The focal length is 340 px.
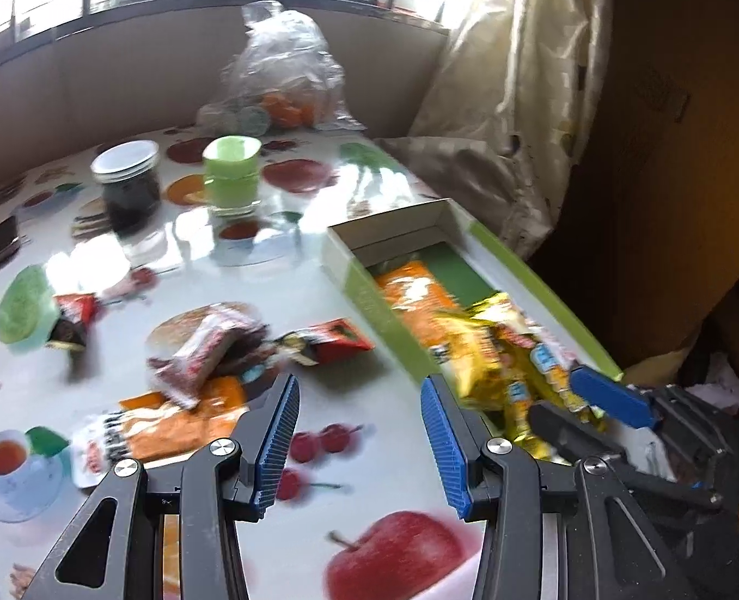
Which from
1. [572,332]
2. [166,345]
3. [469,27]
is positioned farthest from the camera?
[469,27]

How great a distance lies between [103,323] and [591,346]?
1.303 ft

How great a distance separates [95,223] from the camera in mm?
250

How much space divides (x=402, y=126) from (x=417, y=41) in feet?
0.693

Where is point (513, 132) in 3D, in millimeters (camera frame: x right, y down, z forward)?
(276, -315, 534)

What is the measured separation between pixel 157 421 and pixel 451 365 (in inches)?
7.35

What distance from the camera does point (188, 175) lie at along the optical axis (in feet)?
1.087

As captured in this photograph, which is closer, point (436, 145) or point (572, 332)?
point (572, 332)

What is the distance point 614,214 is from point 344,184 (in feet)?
2.536

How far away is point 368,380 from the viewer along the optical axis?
22.0cm

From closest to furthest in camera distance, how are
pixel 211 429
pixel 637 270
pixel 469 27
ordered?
pixel 211 429 → pixel 469 27 → pixel 637 270

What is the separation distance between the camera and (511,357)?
219 millimetres

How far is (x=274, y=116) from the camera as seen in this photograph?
16.51 inches

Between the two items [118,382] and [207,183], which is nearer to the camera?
[118,382]

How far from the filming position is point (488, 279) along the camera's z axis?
0.312 meters

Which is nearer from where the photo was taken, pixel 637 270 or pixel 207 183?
pixel 207 183

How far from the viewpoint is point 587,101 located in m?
0.470

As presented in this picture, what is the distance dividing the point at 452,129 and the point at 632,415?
0.702 metres

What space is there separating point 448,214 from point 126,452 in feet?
1.123

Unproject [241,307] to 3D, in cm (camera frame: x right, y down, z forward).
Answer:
(-9.4, 0.6, 23.4)

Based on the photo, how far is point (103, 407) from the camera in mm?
155

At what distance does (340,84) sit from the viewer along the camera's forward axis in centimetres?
39.2

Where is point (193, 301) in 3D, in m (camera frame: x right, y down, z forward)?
(-0.132, 0.001, 0.227)
